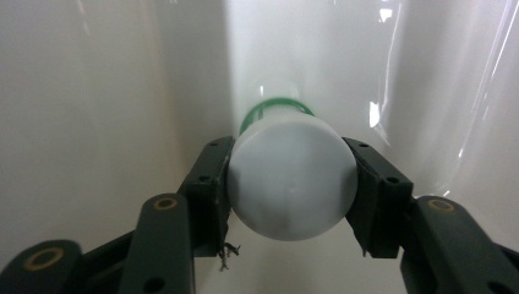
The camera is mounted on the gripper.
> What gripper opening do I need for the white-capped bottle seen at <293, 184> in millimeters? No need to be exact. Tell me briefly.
Looks like 41 millimetres.
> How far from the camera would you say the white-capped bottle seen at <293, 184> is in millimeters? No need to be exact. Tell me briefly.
The camera is 81 millimetres from the white-capped bottle seen at <293, 184>.
